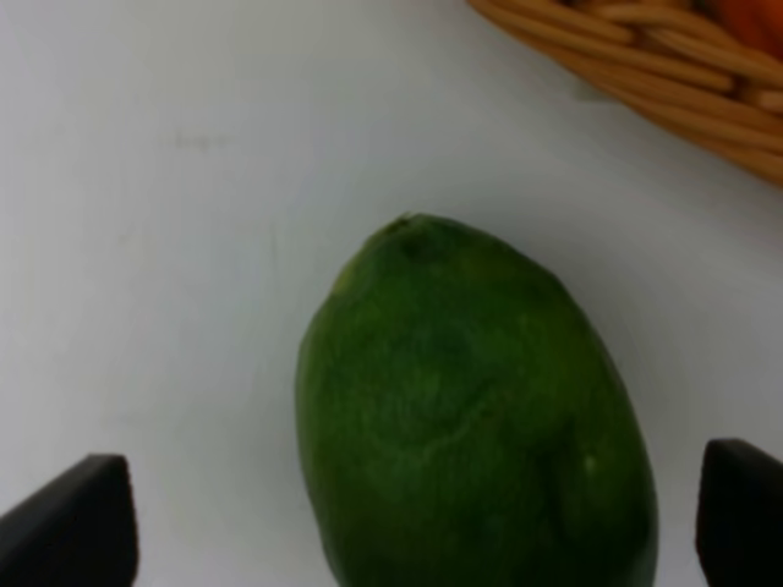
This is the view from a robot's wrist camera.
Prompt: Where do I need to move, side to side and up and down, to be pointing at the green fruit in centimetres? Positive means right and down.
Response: 1.1, 0.0

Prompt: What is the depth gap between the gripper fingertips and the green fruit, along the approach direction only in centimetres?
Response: 0.9

